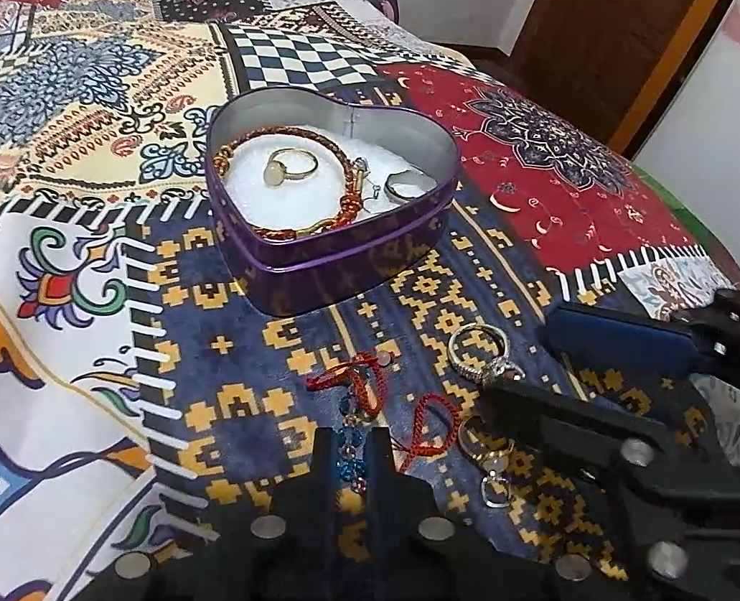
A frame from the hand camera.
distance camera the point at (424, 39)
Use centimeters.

Roughly 169.3 centimeters.

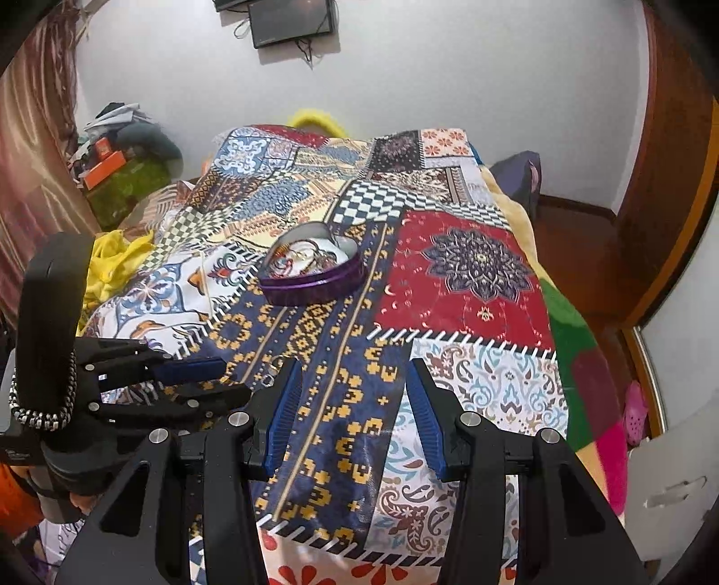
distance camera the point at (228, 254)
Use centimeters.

Roughly 31.5 centimeters.

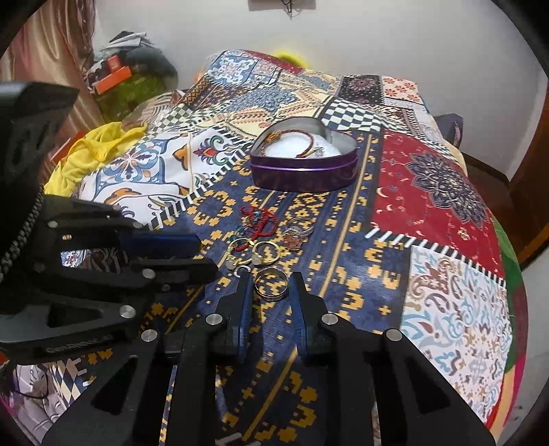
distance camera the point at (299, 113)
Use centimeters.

Roughly 27.5 centimeters.

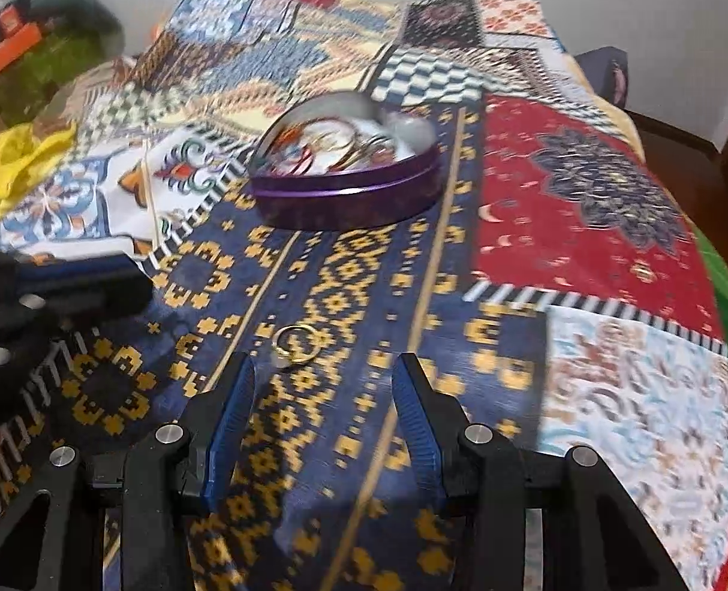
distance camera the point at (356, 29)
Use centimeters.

Roughly 46.8 centimeters.

